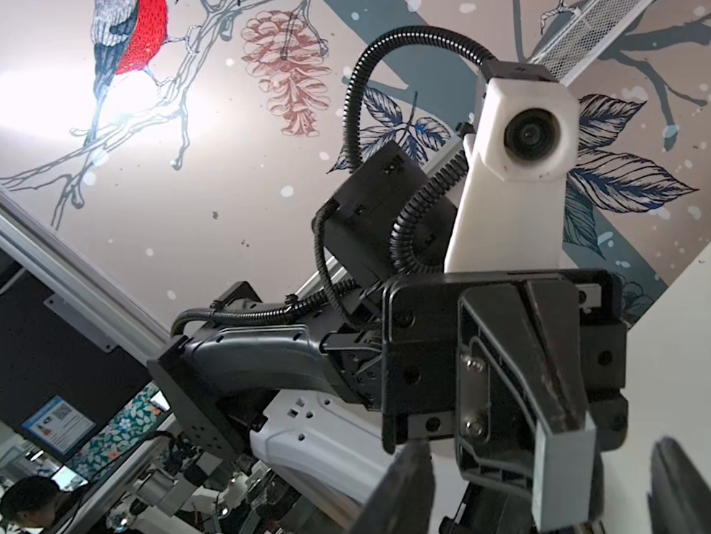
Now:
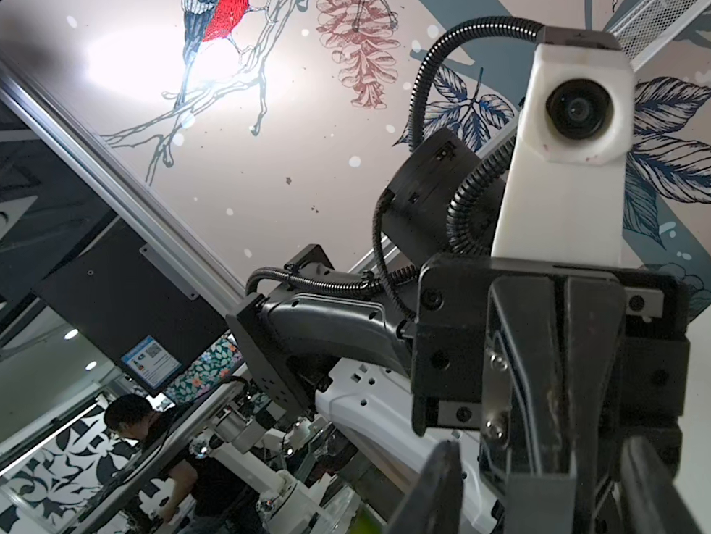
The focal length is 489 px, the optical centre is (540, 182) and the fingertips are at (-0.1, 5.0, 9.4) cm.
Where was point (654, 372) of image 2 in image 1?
[600, 353]
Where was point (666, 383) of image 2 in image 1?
[610, 362]
